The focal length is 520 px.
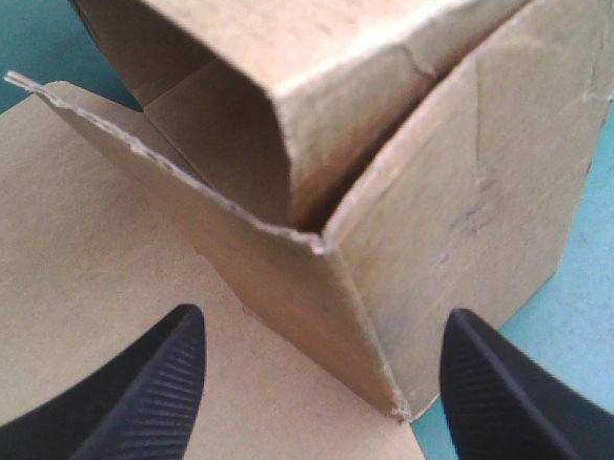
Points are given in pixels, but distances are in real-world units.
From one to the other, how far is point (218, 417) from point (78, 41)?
0.333 meters

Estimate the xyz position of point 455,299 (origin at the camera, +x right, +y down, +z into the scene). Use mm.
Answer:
(46, 22, 163)

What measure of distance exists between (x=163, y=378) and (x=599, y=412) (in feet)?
0.234

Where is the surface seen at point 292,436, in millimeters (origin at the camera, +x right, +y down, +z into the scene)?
(-6, 94, 244)

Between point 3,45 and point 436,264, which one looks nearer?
point 436,264

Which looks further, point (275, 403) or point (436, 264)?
point (275, 403)

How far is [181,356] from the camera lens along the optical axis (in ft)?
0.343

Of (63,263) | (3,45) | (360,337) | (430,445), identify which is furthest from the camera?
(3,45)

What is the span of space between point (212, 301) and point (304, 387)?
0.070m

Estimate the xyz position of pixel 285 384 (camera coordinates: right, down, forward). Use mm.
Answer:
(-10, 75, 256)

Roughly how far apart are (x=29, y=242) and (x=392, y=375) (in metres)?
0.268

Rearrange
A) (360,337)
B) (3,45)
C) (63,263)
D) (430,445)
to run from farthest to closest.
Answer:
1. (3,45)
2. (63,263)
3. (430,445)
4. (360,337)

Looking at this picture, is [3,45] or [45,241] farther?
[3,45]

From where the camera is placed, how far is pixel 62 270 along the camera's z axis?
0.320m

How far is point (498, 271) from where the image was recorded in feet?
0.585

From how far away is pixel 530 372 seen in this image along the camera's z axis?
0.091 m

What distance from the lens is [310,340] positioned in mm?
200

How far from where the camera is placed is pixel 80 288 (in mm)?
311

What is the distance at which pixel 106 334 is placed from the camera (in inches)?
11.51

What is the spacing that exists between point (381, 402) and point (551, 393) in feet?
0.438

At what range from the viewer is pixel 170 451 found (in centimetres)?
10.3

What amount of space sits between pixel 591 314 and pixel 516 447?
0.610ft

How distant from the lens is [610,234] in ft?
0.835
